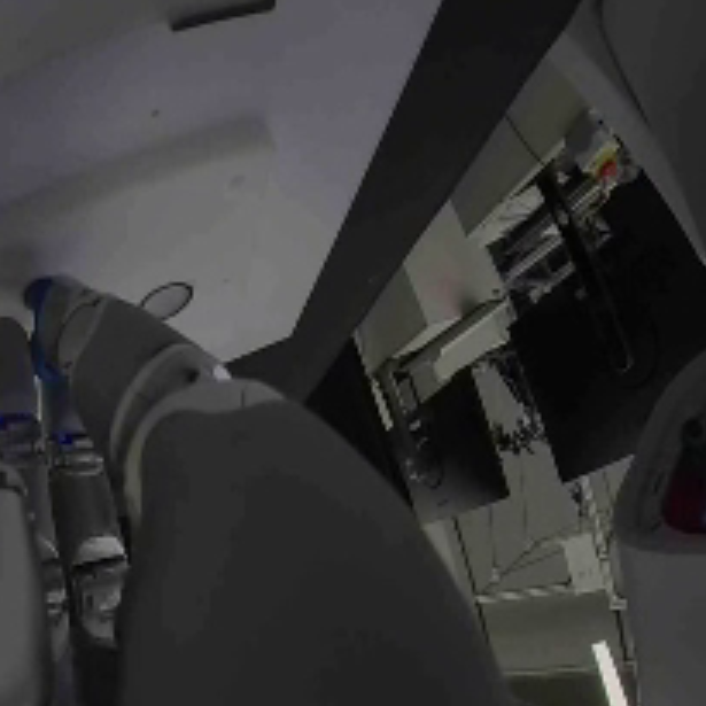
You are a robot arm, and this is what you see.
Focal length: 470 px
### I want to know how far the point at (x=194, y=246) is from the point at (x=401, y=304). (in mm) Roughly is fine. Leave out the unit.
1388

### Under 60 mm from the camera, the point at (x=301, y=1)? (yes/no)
no

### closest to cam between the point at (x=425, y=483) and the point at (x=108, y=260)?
point at (x=108, y=260)

